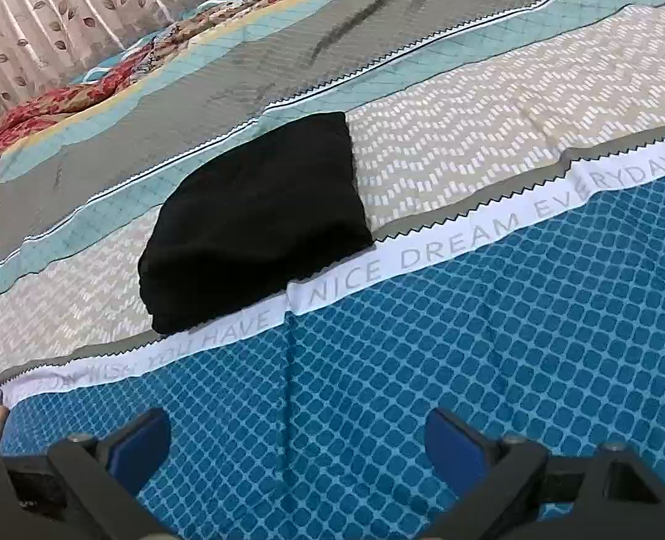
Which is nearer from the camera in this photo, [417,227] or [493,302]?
[493,302]

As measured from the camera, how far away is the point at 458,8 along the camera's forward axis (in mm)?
534

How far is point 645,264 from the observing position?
229 millimetres

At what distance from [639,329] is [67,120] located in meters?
0.997

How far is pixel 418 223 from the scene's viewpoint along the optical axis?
35.5cm

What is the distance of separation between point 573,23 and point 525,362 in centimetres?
47.4

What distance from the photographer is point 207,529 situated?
0.777 ft

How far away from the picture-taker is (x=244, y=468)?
0.852 feet

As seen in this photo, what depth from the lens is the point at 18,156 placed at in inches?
31.51

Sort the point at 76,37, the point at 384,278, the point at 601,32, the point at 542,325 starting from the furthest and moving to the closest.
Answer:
the point at 76,37
the point at 601,32
the point at 384,278
the point at 542,325

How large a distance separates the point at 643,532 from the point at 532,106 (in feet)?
1.430

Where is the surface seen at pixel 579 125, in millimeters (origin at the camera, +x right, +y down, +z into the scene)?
(223, -133, 360)

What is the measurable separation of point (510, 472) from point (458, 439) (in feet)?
0.099

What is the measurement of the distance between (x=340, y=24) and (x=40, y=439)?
0.651 meters

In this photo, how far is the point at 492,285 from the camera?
27.8 cm

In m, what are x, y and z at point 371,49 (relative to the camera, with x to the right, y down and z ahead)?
(0.055, -0.294, 0.565)

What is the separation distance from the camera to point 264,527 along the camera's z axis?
226mm

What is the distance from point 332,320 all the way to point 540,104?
302 millimetres

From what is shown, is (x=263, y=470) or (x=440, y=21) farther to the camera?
(x=440, y=21)

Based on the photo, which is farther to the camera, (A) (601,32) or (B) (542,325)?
(A) (601,32)

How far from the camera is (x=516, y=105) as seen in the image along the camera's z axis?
1.372 feet

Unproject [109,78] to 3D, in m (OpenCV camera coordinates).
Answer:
(-0.558, -0.506, 1.014)

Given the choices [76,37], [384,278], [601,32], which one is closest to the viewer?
[384,278]
